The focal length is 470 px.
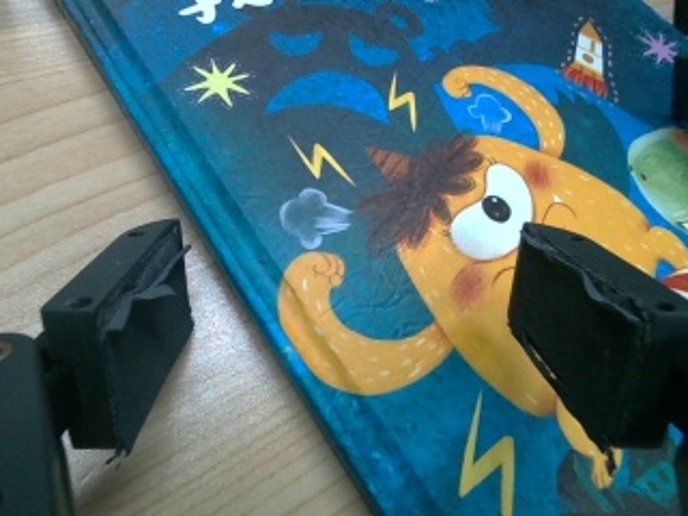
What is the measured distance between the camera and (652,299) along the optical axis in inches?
2.75

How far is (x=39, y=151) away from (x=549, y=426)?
0.136 meters

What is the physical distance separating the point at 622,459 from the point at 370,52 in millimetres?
126

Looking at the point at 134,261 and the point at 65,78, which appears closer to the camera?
the point at 134,261

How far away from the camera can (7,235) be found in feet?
0.327

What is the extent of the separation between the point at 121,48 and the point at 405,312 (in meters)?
0.103

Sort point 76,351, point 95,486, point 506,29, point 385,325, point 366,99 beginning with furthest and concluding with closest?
point 506,29, point 366,99, point 385,325, point 95,486, point 76,351

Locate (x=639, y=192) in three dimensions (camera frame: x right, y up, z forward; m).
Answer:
(0.091, 0.020, 0.148)

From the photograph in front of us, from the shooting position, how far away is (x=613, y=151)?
0.506 feet

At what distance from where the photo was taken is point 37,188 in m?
0.107

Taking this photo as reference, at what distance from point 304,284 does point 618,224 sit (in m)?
0.096

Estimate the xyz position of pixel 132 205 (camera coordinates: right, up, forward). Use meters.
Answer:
(-0.052, 0.013, 0.111)

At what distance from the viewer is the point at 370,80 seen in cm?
14.1

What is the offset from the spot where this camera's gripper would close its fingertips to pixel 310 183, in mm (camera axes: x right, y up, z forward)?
(-13, 21, 6)

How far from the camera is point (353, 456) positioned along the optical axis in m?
0.090

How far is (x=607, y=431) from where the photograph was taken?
0.074 metres

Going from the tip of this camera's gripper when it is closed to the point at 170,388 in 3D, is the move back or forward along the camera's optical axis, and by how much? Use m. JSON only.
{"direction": "back", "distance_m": 0.019}

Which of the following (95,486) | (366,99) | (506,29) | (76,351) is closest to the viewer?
(76,351)

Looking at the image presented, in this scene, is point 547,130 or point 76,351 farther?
point 547,130

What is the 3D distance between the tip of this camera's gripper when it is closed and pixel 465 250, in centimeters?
2.8

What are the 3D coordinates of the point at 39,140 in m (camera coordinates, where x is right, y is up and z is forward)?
(-0.076, 0.029, 0.112)

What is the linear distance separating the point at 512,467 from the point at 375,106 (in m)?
0.099

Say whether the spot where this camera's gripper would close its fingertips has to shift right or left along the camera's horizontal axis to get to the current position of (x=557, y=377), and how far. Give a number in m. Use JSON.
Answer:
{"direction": "right", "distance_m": 0.035}

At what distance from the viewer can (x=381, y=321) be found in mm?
105

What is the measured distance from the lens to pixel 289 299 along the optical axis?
0.102 m

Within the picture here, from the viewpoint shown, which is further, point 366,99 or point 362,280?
point 366,99
